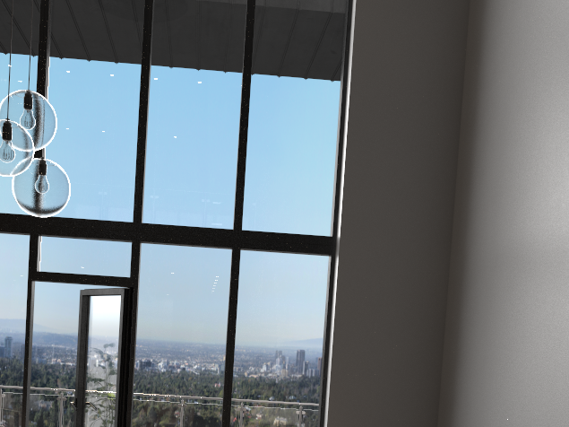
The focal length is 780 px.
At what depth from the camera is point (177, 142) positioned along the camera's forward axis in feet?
23.0

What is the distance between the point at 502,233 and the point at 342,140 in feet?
6.05

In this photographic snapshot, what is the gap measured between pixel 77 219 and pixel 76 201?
0.65 ft

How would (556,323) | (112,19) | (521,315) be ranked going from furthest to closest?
(112,19) > (521,315) > (556,323)

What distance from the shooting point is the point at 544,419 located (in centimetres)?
464

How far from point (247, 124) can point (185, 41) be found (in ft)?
2.92

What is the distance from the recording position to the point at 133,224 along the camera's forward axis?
22.1 ft

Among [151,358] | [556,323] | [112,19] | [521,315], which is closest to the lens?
[556,323]

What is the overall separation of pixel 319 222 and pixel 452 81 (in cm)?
160

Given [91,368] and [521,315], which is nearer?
[521,315]

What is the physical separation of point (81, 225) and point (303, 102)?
7.18ft

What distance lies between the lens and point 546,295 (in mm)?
4878

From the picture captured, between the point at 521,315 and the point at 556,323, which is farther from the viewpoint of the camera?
the point at 521,315

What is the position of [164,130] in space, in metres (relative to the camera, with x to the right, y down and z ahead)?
(-1.03, -0.69, 7.01)

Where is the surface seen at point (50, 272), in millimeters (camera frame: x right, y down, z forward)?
(-1977, 480, 6608)

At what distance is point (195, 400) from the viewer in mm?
6669

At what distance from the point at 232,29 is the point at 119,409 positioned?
11.2 feet

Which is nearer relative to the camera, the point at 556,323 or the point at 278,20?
the point at 556,323

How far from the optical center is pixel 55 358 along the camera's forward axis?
23.4 metres

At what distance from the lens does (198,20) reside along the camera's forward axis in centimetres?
719

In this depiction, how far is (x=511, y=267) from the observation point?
5.49 m

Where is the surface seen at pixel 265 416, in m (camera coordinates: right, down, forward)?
(-0.16, 1.76, 6.71)

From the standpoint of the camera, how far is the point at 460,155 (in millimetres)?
6926
